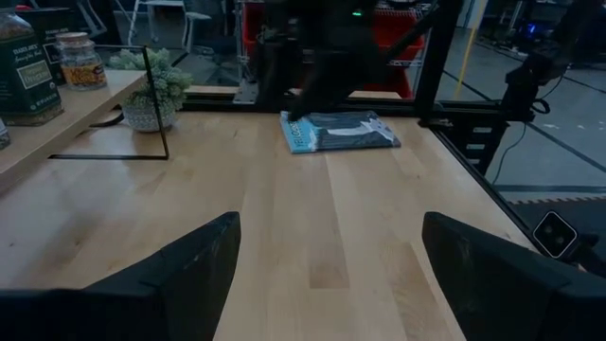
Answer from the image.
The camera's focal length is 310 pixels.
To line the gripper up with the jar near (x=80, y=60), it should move 265mm to the left and 59mm up.
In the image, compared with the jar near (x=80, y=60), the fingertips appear lower.
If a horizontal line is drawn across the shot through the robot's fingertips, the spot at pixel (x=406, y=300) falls below it.
